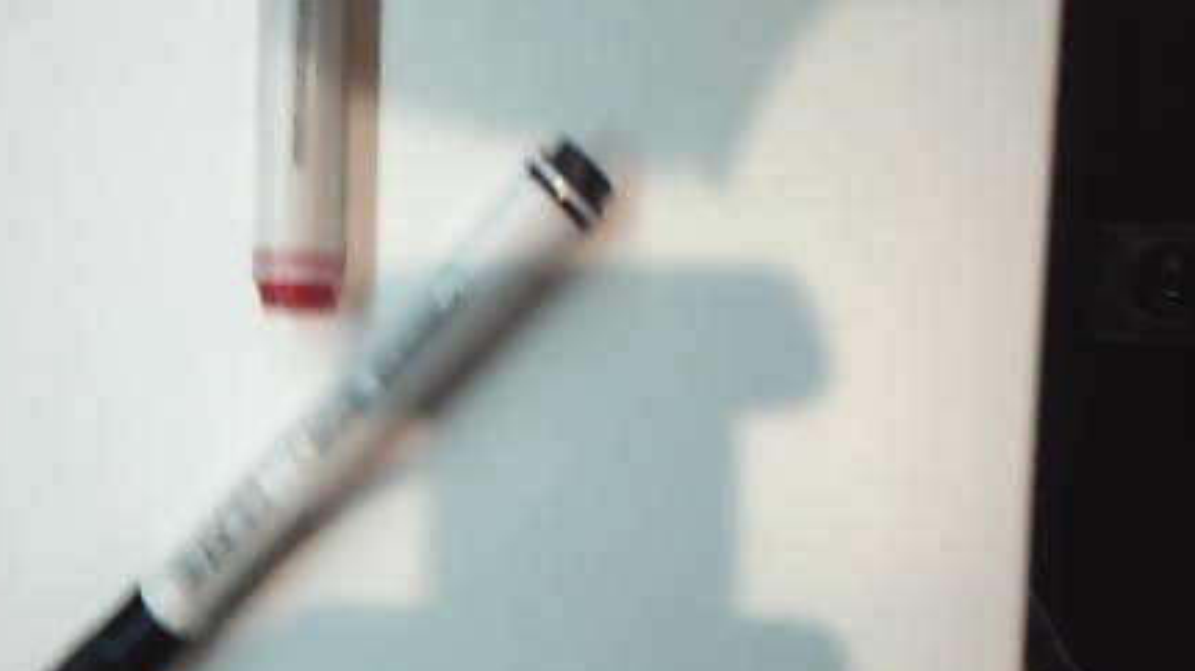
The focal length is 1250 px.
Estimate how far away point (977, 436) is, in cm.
21.6
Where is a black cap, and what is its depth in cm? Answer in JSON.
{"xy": [117, 661], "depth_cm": 23.3}
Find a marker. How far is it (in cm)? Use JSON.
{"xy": [536, 223], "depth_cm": 21.7}
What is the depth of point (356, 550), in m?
0.238
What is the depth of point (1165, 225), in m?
0.802
